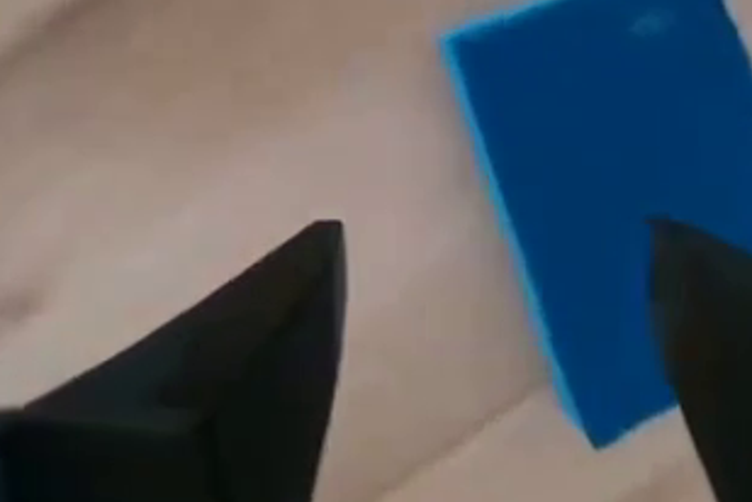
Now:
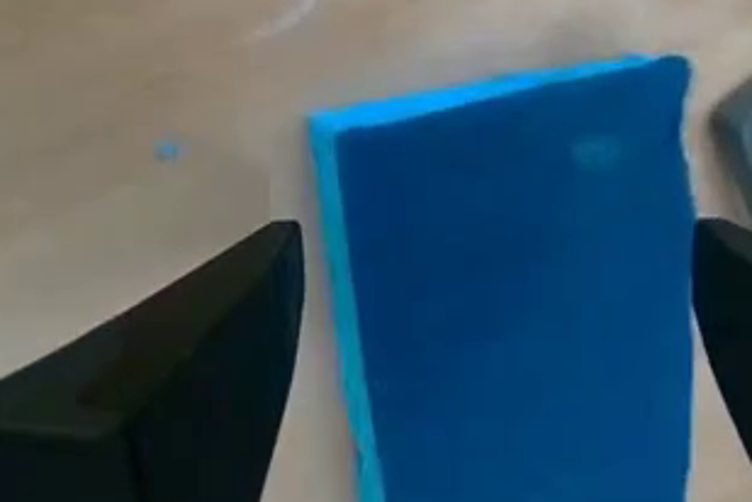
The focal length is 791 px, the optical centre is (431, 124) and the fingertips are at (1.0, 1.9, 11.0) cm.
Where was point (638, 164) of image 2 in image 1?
[694, 36]
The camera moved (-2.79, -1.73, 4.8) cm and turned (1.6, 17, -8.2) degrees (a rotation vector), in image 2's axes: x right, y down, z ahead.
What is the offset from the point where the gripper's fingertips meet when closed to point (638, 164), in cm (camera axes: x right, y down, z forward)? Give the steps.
In image 1: (694, 36)
Lens distortion: small
With the camera's turn undone = (694, 36) rotated by (-1.6, -17, 8.2) degrees = (458, 82)
Shift in x = 458 - 638 = -180 px
Pixels from centre = 458 - 431 = 27 px
Depth = (focal length * move right - pixels from centre * move ahead) / shift = (791 * (-2.79) - 27 * 4.8) / (-180) = (-2206.89 - 129.6) / (-180) = -2336.49 / (-180) = 13.0 cm
Right of the camera = (x - centre x) * depth / focal length = (638 - 431) * 13.0 / 791 = 3.4 cm
Down from the camera = (y - centre y) * depth / focal length = (164 - 124) * 13.0 / 791 = 0.7 cm
From the fingertips = (right, down, depth) - fingertips = (3.4, 0.7, 13.0) - (1.0, 1.9, 11.0) = (2.4, -1.2, 2.0) cm
Would the fingertips close on that exact spot? no
